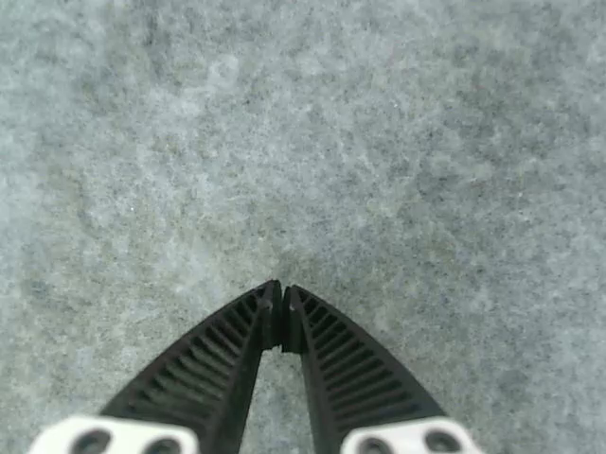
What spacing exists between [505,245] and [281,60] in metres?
0.098

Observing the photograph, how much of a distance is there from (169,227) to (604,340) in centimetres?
14.8

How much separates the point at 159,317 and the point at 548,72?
0.507 feet

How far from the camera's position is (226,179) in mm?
145

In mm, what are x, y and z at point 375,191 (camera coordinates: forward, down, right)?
(144, -11, 26)

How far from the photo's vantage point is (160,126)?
146 millimetres

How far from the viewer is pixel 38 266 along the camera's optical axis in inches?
5.60

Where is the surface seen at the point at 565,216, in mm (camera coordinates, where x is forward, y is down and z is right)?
(144, -3, 89)

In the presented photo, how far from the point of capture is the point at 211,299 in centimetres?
14.1

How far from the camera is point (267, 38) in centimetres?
14.8

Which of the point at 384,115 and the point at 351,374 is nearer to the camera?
the point at 351,374

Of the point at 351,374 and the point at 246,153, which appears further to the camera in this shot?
the point at 246,153

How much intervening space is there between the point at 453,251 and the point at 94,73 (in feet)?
0.445

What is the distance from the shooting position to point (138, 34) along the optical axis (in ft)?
0.488

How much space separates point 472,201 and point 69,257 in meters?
0.135

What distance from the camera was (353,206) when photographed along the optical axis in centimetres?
14.4

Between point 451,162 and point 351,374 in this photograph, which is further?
point 451,162

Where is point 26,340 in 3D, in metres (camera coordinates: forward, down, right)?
(0.140, 0.038, -0.088)

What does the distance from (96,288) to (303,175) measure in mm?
78

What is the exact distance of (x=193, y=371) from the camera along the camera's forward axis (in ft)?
0.296

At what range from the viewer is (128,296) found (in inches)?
5.56
